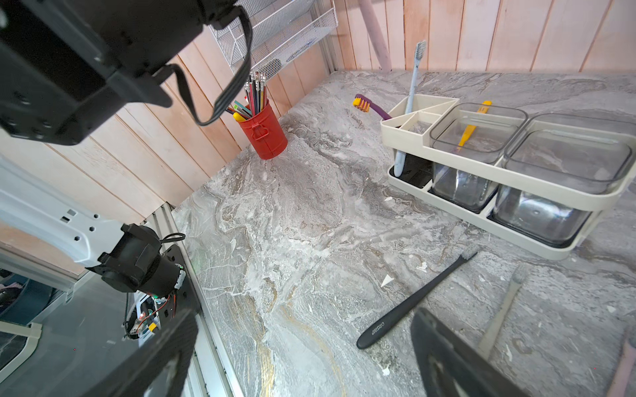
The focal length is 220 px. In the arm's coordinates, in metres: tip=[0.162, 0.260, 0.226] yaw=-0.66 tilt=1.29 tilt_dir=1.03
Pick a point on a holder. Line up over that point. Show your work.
Holder: pixel (387, 132)
Spot straight below the gripper: (384, 392)
Gap right in the image ≈ 0.084 m
Gap up in the image ≈ 0.259 m
Image right, in the arm's axes = (cos(yaw), sin(yaw)) = (cos(-0.66), sin(-0.66)) = (0.790, -0.613)
Image up, in the arm's axes = (-sin(yaw), cos(yaw)) = (0.613, 0.790)
Move = gap right × image right + gap up × image up = 0.084 × (0.790, -0.613) + 0.259 × (0.613, 0.790) = (0.225, 0.153) m
New position = tip + move = (0.162, 0.260) + (0.225, 0.153) = (0.387, 0.413) m
Length of the move = √(0.225² + 0.153²) = 0.272 m
Lined up already (within 0.02 m)? 0.272 ≥ 0.02, so no
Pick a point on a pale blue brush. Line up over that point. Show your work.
Pale blue brush: pixel (409, 103)
Spot straight below the gripper: (384, 392)
Gap right in the image ≈ 0.125 m
Gap up in the image ≈ 0.286 m
Image right, in the arm's axes = (cos(yaw), sin(yaw)) = (cos(-0.66), sin(-0.66)) = (0.790, -0.613)
Image up, in the arm's axes = (-sin(yaw), cos(yaw)) = (0.613, 0.790)
Move = gap right × image right + gap up × image up = 0.125 × (0.790, -0.613) + 0.286 × (0.613, 0.790) = (0.274, 0.149) m
New position = tip + move = (0.162, 0.260) + (0.274, 0.149) = (0.436, 0.409) m
Length of the move = √(0.274² + 0.149²) = 0.312 m
Lined up already (within 0.02 m)? 0.312 ≥ 0.02, so no
